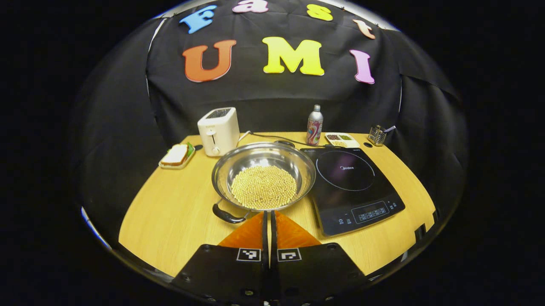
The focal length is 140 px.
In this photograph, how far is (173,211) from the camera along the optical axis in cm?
27.1

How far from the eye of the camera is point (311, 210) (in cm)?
29.5

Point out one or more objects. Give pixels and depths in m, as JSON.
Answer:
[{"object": "cooktop", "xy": [351, 187], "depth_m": 0.292}, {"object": "pot", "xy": [263, 176], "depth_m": 0.406}]

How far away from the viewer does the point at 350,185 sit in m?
0.299

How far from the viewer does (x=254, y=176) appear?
1.334ft

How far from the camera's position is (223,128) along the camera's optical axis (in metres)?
0.432

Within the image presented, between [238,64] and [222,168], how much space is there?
61.2 centimetres

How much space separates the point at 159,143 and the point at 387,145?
1.541 m

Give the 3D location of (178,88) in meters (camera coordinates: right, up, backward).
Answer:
(-0.531, 0.430, -0.546)

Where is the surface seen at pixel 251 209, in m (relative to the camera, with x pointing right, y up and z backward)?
(-0.038, -0.116, -0.235)

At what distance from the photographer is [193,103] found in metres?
0.627

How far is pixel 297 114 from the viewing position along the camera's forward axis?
0.738 metres

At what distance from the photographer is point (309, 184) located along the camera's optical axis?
11.58 inches

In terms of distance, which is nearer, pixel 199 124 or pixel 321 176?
pixel 321 176

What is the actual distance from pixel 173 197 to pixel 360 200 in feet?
1.661

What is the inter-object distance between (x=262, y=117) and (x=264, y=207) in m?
0.577

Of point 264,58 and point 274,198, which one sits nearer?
point 274,198

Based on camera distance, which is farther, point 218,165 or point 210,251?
point 218,165
